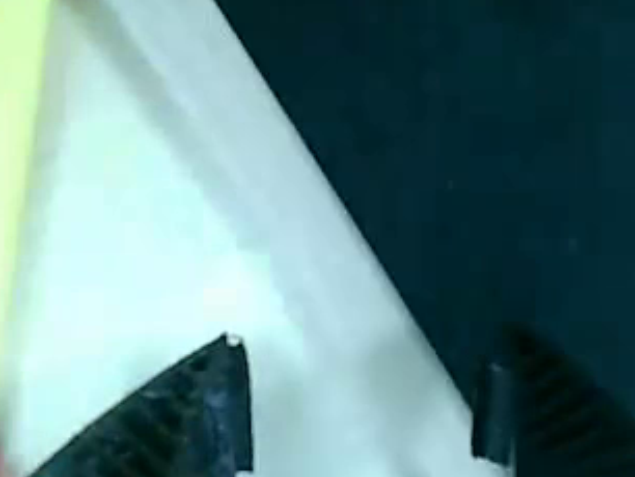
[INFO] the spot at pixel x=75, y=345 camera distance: 15 centimeters.
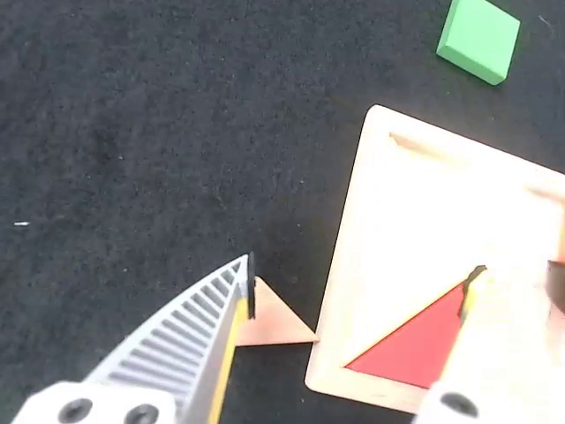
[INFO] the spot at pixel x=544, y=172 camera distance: 20 centimeters.
